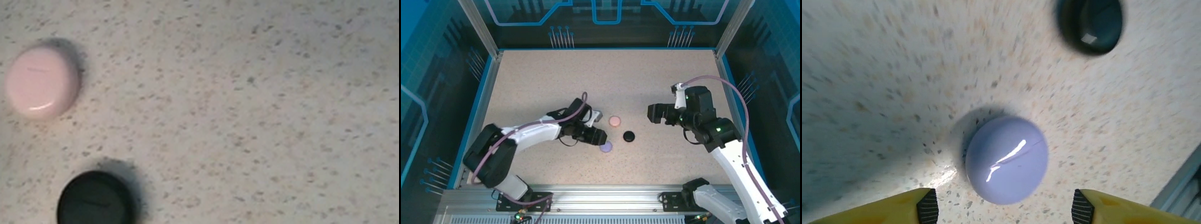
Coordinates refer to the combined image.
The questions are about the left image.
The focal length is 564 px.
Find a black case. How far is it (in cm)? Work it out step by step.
Location: (98, 213)
Opposite edges: (56, 213), (135, 213)
Size in the image = 135 - 56 = 79 px
True size ~ 4.7 cm
Depth = focal length * true size / size in the image = 564 * 4.7 / 79 = 33.6 cm
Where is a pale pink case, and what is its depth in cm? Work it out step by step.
Location: (44, 81)
Opposite edges: (5, 79), (82, 79)
Size in the image = 82 - 5 = 77 px
True size ~ 5.1 cm
Depth = focal length * true size / size in the image = 564 * 5.1 / 77 = 37.4 cm
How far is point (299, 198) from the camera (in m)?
0.301
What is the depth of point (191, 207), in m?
0.318
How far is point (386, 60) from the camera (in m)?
0.311
